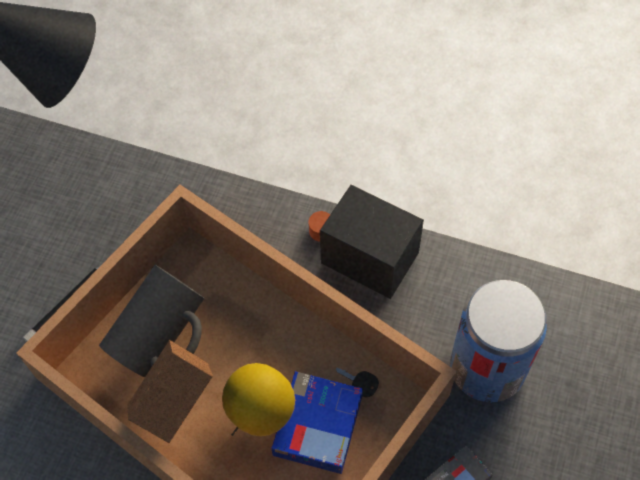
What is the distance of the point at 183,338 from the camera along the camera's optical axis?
3.575ft

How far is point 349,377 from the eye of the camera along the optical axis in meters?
1.061

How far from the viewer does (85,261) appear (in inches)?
45.01

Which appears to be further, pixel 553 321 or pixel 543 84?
pixel 543 84

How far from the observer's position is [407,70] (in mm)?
2132

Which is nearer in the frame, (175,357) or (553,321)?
(175,357)

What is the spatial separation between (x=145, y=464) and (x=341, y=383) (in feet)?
0.732

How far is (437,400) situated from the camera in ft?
3.246

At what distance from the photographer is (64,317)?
102.7cm

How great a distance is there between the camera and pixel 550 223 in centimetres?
193.7

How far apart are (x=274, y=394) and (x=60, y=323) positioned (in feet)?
0.820

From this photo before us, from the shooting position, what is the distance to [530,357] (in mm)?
949

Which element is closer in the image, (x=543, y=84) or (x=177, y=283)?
(x=177, y=283)

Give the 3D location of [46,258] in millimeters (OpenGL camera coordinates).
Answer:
(-327, -22, -1146)

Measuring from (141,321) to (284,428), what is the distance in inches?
7.38

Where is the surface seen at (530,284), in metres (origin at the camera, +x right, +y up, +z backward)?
(0.245, -0.052, -1.117)

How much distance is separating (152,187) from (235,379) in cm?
32.4
